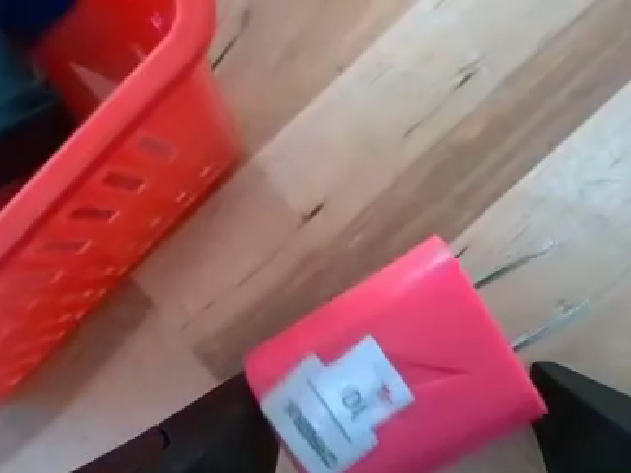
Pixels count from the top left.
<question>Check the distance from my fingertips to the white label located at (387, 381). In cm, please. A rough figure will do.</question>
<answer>3</answer>
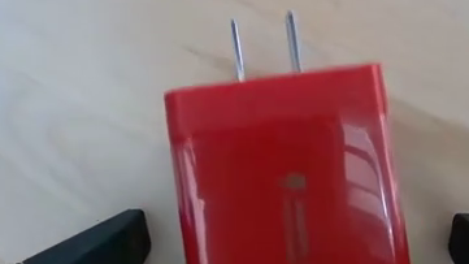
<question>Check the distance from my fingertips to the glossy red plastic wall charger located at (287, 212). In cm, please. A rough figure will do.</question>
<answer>4</answer>
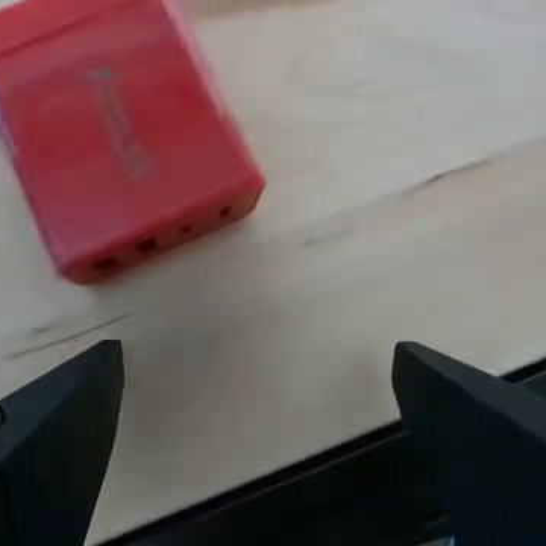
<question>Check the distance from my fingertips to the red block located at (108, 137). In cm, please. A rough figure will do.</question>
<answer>6</answer>
